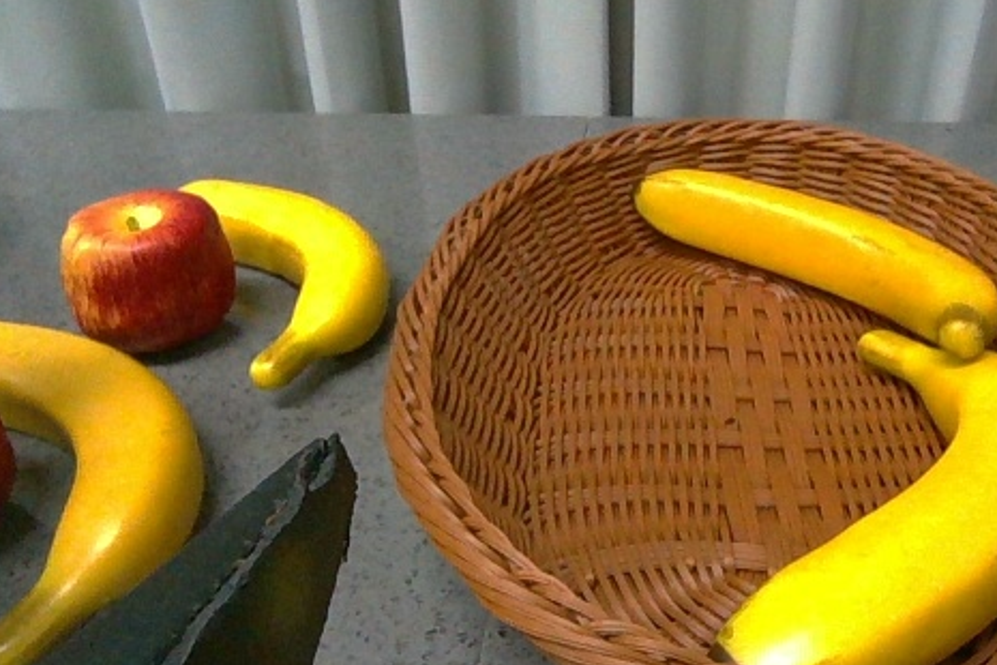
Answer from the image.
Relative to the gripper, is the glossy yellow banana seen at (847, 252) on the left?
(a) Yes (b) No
b

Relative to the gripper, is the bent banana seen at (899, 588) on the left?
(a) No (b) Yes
a

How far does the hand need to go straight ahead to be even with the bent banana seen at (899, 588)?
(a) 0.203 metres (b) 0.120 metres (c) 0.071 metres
c

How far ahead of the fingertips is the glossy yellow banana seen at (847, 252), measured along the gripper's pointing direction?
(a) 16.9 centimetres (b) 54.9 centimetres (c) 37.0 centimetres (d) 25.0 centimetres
d

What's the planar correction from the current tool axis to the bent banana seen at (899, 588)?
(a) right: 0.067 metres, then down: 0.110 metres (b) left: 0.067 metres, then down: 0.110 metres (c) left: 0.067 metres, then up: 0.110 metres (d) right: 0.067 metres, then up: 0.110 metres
a

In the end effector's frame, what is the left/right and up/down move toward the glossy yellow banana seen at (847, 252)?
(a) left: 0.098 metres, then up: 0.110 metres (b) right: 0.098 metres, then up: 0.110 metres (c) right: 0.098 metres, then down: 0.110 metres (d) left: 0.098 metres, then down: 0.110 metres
c

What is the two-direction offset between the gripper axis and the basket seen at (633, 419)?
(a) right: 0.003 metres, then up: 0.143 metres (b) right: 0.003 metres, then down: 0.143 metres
b

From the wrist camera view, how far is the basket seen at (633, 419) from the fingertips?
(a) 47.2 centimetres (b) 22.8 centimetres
b

